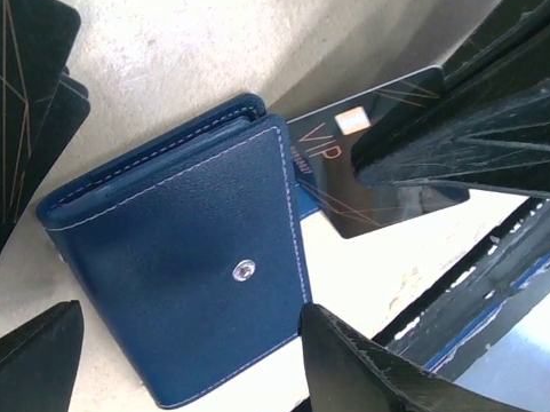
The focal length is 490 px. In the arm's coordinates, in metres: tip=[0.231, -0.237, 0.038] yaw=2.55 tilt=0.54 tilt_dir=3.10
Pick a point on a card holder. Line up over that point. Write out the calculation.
Card holder: at (173, 226)
Where the gripper would land: (162, 272)
Offset right in the image: about 0.005 m
Offset up in the image: about 0.017 m
Image right, in the arm's axes = (cos(yaw), sin(yaw)) = (cos(2.55), sin(2.55)) = (-0.830, 0.558)
Image up, in the arm's axes = (-sin(yaw), cos(yaw)) = (-0.558, -0.830)
Move = offset right * image right + offset up * image up = 0.005 * (-0.830, 0.558) + 0.017 * (-0.558, -0.830) = (-0.014, -0.011) m
Goal = tip + move = (0.231, -0.237) + (-0.014, -0.011) = (0.217, -0.248) m
Length of the move = sqrt((-0.014)^2 + (-0.011)^2) = 0.018 m
Lined up already (within 0.02 m)? 0.018 < 0.02, so yes
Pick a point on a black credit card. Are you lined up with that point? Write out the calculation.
Black credit card: at (360, 208)
Where the gripper would land: (162, 272)
Offset right in the image: about 0.083 m
Offset up in the image: about 0.005 m
Image right, in the arm's axes = (cos(yaw), sin(yaw)) = (cos(2.55), sin(2.55)) = (-0.830, 0.558)
Image up, in the arm's axes = (-sin(yaw), cos(yaw)) = (-0.558, -0.830)
Move = offset right * image right + offset up * image up = 0.083 * (-0.830, 0.558) + 0.005 * (-0.558, -0.830) = (-0.072, 0.042) m
Goal = tip + move = (0.231, -0.237) + (-0.072, 0.042) = (0.159, -0.195) m
Length of the move = sqrt((-0.072)^2 + 0.042^2) = 0.083 m
Lined up (within 0.02 m)? 0.083 >= 0.02, so no
